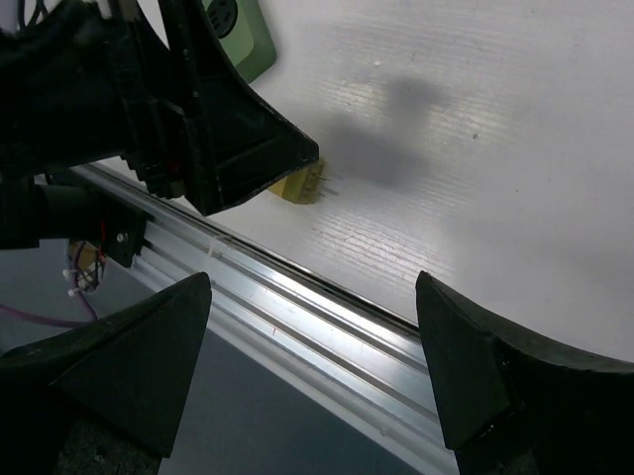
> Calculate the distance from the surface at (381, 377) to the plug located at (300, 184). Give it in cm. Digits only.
16.1
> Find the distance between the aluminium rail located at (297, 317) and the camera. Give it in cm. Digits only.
33.6
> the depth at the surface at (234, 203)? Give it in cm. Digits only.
20.2
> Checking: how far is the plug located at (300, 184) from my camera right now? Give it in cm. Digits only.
30.2
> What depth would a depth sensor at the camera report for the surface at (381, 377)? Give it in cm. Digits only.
29.8
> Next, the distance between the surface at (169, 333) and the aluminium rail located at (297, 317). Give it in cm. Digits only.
23.0
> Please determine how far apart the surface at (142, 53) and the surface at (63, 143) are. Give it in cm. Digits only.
5.3
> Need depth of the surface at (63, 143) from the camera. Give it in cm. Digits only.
17.0
